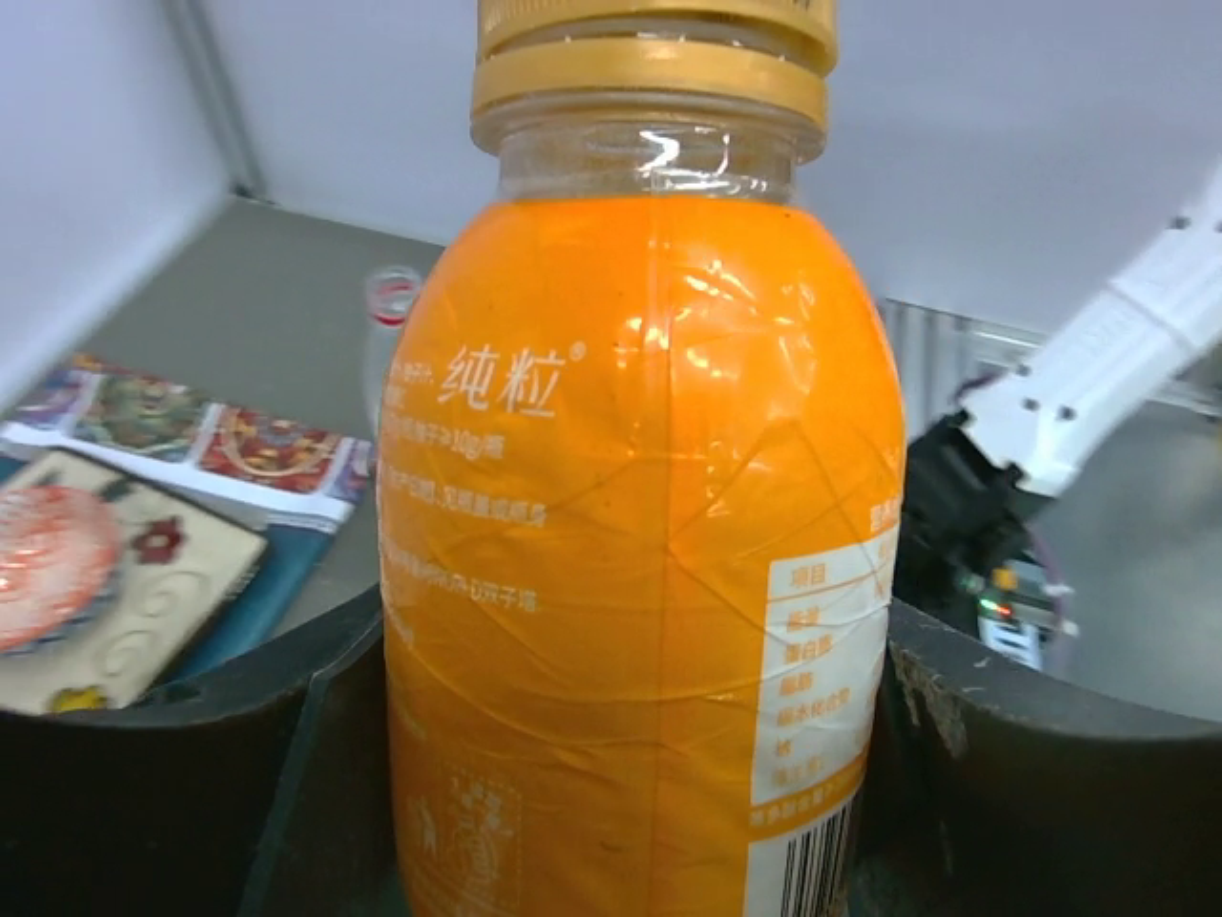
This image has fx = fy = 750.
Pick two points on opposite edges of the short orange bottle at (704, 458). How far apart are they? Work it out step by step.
Actual size ≈ 5.8 cm
Endpoints: (380, 458), (904, 458)
Size in the image = 904 - 380 = 524 px
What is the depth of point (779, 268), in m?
0.075
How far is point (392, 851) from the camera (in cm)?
10.1
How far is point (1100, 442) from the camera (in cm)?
65.7
